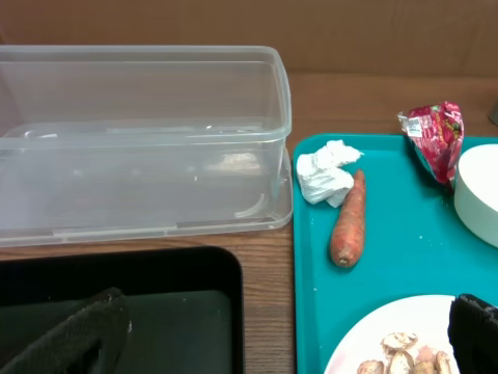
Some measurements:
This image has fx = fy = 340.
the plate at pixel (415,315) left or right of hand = right
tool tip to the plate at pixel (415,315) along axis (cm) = 10.1
